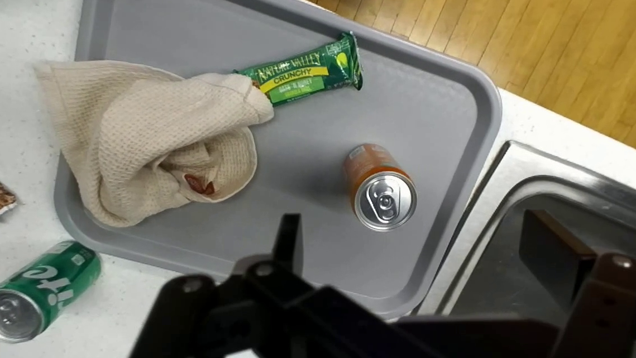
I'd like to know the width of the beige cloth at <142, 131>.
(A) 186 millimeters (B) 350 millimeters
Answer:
(A) 186 millimeters
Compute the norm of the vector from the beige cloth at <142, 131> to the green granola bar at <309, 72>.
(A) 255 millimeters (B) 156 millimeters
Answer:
(B) 156 millimeters
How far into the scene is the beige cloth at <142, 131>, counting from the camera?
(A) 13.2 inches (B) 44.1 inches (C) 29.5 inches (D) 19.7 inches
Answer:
(A) 13.2 inches
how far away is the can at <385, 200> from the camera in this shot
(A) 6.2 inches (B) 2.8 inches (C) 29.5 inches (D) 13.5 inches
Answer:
(D) 13.5 inches
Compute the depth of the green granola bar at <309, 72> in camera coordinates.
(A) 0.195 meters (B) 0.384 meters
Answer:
(B) 0.384 meters
